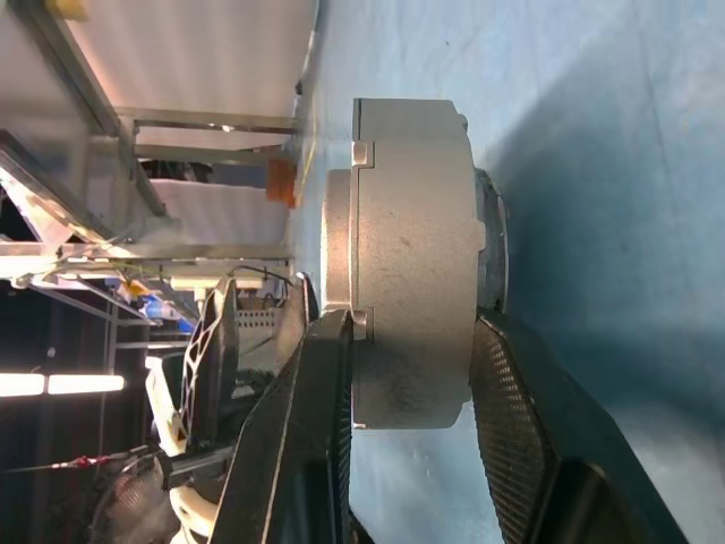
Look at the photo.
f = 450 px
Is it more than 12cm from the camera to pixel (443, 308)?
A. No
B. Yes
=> A
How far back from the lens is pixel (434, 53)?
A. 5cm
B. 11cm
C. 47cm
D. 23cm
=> D
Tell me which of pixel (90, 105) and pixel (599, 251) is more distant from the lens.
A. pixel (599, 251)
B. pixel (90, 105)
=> B
